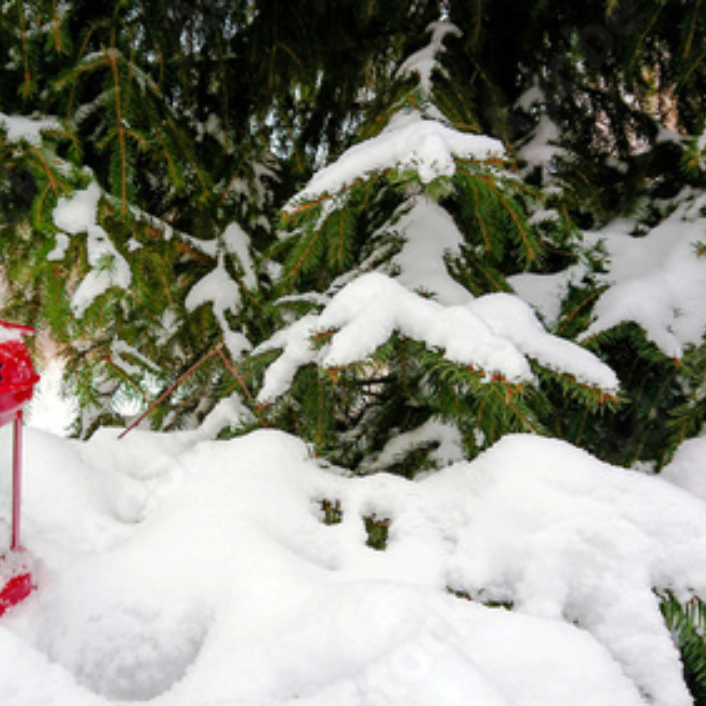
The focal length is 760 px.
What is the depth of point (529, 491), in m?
0.52
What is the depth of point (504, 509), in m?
0.52
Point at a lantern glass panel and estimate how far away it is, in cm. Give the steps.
Position in the image: (3, 486)
Edge pixels: (1, 547), (6, 424)
Size in the image = √((6 - 1)² + (547 - 424)²) = 123 px
True size ≈ 8.6 cm
Depth = focal length · true size / size in the image = 760 · 8.6 / 123 = 53.1 cm
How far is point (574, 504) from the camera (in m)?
0.50
